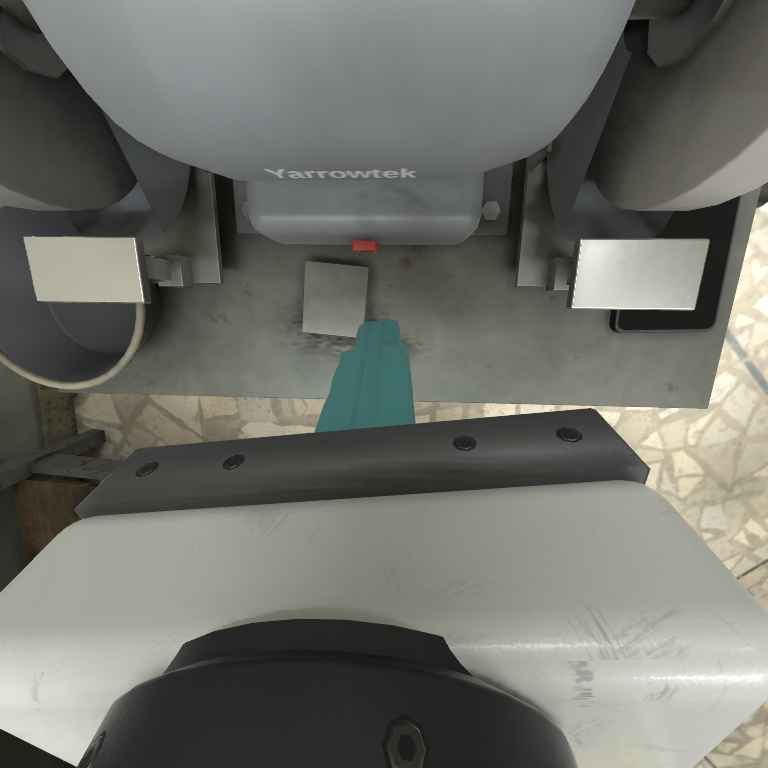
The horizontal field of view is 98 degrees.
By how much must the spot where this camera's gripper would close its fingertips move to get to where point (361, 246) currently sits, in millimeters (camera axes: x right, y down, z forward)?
(-13, -67, 36)

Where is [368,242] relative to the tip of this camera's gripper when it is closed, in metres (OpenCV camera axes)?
(-0.009, -0.070, 0.035)

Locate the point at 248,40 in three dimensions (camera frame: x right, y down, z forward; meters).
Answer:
(-0.037, -0.094, 0.091)

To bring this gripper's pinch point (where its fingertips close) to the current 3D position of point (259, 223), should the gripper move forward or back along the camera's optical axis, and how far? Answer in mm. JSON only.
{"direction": "forward", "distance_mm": 25}

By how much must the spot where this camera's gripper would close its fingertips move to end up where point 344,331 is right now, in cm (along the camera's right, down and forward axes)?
(-3.0, -1.8, 8.0)

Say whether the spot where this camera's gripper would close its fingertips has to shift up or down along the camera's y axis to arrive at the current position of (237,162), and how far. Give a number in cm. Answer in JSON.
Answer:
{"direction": "up", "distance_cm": 6.3}

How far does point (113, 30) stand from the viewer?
9.1cm

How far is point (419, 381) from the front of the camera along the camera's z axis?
284 millimetres

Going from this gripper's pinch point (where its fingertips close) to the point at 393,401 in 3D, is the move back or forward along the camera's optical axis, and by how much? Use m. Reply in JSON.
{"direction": "back", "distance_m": 0.079}

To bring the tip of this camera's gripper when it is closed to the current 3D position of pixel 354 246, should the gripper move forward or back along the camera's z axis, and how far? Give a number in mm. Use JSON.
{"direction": "forward", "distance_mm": 36}

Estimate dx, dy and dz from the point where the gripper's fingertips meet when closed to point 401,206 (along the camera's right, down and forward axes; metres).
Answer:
(0.012, -0.084, 0.016)

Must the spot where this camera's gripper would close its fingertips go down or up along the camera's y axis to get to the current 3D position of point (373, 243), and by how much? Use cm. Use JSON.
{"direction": "up", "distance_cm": 6.9}

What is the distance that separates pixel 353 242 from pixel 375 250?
0.015 metres

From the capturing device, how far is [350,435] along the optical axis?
7.6 centimetres

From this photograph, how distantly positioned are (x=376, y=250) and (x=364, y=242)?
2.0cm

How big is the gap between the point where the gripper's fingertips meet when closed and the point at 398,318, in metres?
0.095

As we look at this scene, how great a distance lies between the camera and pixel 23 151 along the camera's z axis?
13.4cm

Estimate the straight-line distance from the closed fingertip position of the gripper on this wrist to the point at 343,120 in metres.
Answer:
0.099

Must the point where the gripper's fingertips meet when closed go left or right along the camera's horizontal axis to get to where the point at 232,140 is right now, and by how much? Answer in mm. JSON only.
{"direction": "left", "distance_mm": 52}
